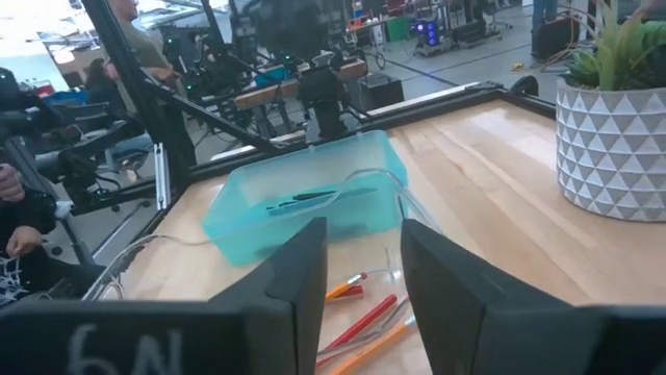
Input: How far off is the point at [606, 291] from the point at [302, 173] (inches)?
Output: 16.4 inches
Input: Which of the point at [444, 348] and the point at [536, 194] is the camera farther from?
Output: the point at [536, 194]
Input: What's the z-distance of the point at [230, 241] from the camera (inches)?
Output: 15.9 inches
